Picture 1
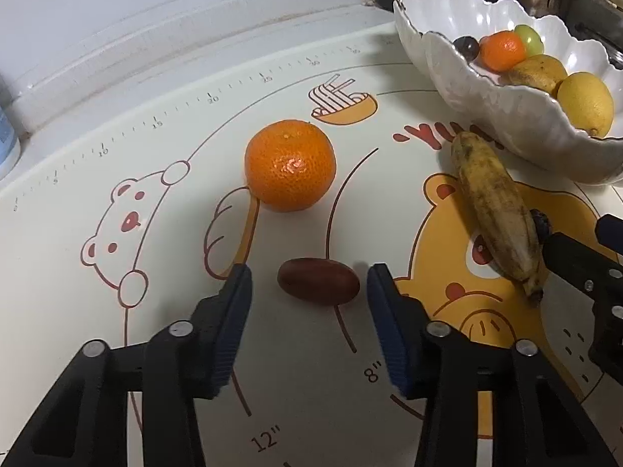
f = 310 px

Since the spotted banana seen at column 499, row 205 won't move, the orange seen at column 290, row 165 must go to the right in the image to meet it.
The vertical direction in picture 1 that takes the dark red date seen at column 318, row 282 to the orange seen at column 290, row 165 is up.
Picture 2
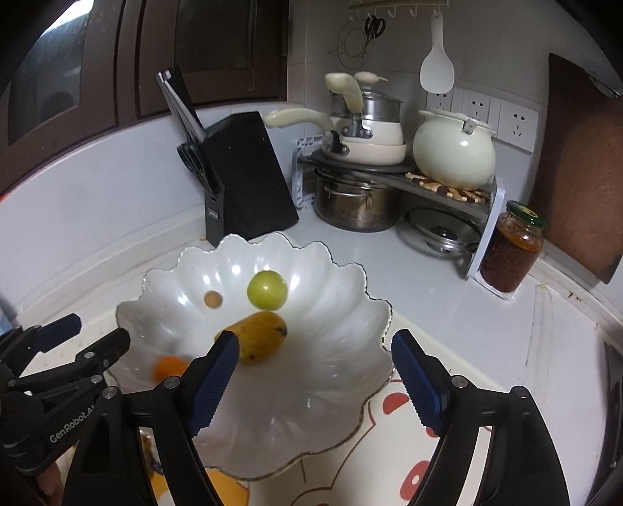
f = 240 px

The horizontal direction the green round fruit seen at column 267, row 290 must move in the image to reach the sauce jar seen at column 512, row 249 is right.
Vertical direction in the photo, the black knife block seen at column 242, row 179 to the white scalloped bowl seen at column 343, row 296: down.
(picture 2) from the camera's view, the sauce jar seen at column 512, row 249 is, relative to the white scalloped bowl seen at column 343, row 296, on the right.
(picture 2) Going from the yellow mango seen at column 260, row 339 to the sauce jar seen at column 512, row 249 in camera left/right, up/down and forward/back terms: 0.365 meters right, 0.097 meters up and 0.065 meters forward.
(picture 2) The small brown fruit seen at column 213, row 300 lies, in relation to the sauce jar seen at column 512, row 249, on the left side of it in the image.
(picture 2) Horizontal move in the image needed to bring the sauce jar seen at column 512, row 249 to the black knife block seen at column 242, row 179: left.
